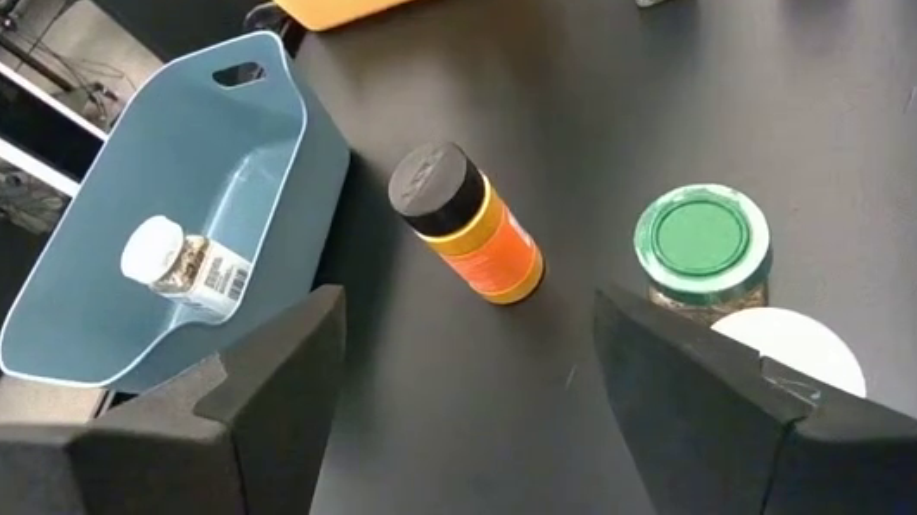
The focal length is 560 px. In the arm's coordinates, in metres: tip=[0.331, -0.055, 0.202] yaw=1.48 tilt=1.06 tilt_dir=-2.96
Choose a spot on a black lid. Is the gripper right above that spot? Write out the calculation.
Black lid: at (436, 189)
Where the gripper would land: (642, 494)
Gap right in the picture ~ -0.051 m
Gap up in the picture ~ 0.121 m
Picture right, in the arm's axes = (cos(yaw), sin(yaw)) = (cos(1.48), sin(1.48)) = (0.091, 0.996)
Picture up, in the arm's axes = (-sin(yaw), cos(yaw)) = (-0.996, 0.091)
Move = gap right * picture right + gap up * picture up = -0.051 * (0.091, 0.996) + 0.121 * (-0.996, 0.091) = (-0.125, -0.040) m
Target = tip + move = (0.331, -0.055) + (-0.125, -0.040) = (0.206, -0.095) m
Length of the move = sqrt((-0.125)**2 + (-0.040)**2) = 0.131 m
Lined up (within 0.02 m)? 0.131 >= 0.02, so no
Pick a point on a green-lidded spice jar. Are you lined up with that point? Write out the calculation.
Green-lidded spice jar: at (700, 237)
Where the gripper would land: (642, 494)
Gap right in the picture ~ 0.052 m
Gap up in the picture ~ 0.061 m
Picture right, in the arm's axes = (cos(yaw), sin(yaw)) = (cos(1.48), sin(1.48)) = (0.091, 0.996)
Picture up, in the arm's axes = (-sin(yaw), cos(yaw)) = (-0.996, 0.091)
Move = gap right * picture right + gap up * picture up = 0.052 * (0.091, 0.996) + 0.061 * (-0.996, 0.091) = (-0.056, 0.057) m
Target = tip + move = (0.331, -0.055) + (-0.056, 0.057) = (0.275, 0.002) m
Length of the move = sqrt((-0.056)**2 + 0.057**2) = 0.080 m
Lined up (within 0.02 m)? 0.080 >= 0.02, so no
